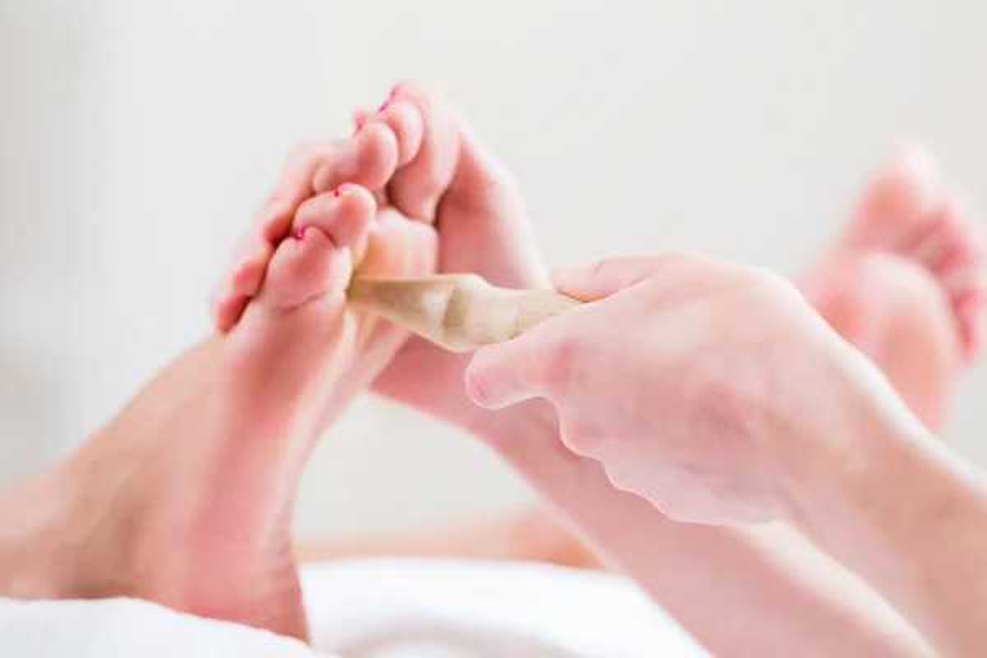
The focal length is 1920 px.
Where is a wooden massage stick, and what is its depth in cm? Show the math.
Location: (458, 308)
Endpoints: (349, 298), (578, 305)
Span in the image = sqrt((578 - 349)^2 + (305 - 298)^2) = 229 px
Actual span: about 8.0 cm
Depth = focal length * actual span / span in the image = 1920 * 8.0 / 229 = 67.1 cm
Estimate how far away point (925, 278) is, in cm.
89.5
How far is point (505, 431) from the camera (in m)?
0.789
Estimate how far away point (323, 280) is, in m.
0.723
